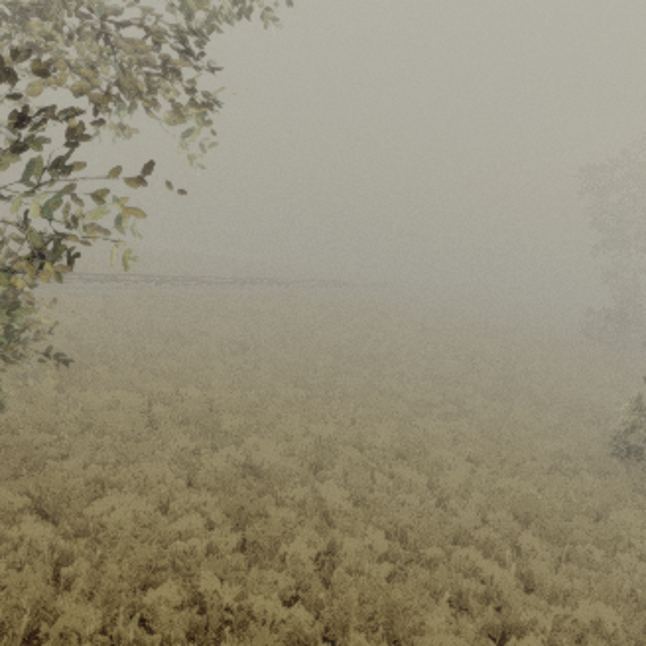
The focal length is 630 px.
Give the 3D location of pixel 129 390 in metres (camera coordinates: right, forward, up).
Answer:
(-4.97, 15.74, -1.73)

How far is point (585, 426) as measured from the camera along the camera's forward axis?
20129 millimetres

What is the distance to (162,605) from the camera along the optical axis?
7.49m

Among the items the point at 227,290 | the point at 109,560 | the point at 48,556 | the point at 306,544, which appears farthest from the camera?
the point at 227,290

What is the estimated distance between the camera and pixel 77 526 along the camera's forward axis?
9104 mm

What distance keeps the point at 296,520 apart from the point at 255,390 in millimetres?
7715

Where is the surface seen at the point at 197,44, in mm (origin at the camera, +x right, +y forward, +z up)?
(-1259, 6186, 2759)

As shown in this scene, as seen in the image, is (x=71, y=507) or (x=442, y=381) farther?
(x=442, y=381)

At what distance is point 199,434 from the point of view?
1367cm

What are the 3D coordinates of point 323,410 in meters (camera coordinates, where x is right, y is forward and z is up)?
(-0.03, 16.81, -2.34)

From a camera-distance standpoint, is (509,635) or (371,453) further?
(371,453)

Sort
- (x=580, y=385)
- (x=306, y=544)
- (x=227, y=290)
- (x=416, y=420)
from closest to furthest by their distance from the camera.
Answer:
1. (x=306, y=544)
2. (x=416, y=420)
3. (x=580, y=385)
4. (x=227, y=290)

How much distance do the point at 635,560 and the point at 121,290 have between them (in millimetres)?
23542

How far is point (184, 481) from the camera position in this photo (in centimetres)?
1085

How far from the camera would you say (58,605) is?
7.04 metres

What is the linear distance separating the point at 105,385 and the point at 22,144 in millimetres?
10478

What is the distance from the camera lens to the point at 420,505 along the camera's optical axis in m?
12.5

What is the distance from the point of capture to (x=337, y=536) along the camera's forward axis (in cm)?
1017

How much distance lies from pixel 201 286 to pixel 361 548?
89.6 feet

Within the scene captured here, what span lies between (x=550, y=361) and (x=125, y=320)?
70.1 ft

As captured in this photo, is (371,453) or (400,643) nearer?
(400,643)
